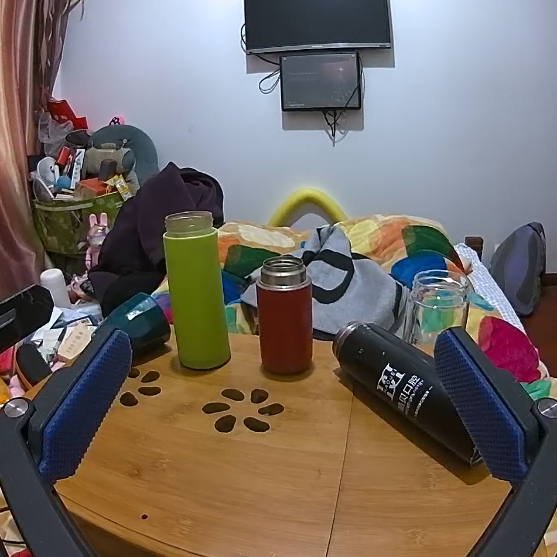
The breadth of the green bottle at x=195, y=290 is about 6.0 centimetres.
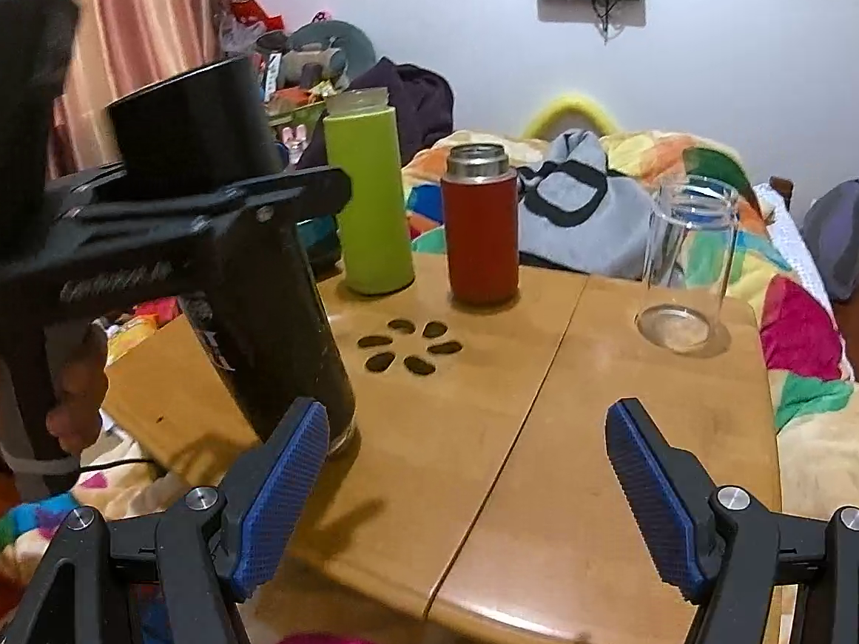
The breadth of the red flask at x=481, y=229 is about 5.8 centimetres.
